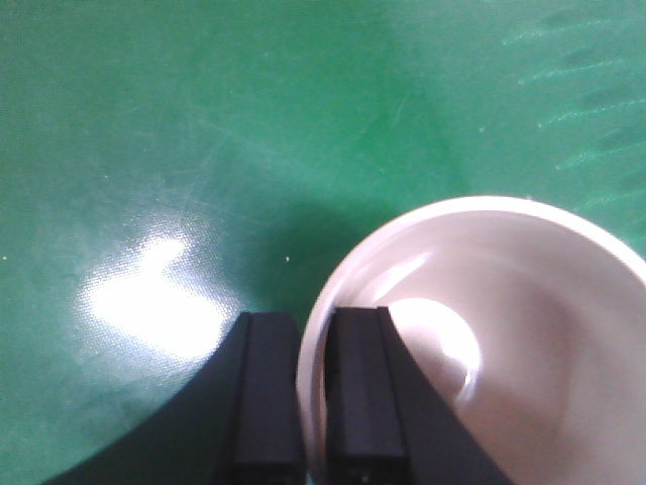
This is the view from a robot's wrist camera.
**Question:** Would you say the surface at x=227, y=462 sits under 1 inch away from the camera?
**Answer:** No

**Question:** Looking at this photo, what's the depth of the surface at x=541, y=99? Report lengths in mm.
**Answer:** 220 millimetres

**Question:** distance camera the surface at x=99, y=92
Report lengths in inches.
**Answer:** 8.2 inches

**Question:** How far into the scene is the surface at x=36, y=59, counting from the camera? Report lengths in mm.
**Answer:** 207 millimetres

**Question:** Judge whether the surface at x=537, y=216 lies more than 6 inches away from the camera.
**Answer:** No

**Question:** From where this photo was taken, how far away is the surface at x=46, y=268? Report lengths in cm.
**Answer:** 19.7 centimetres

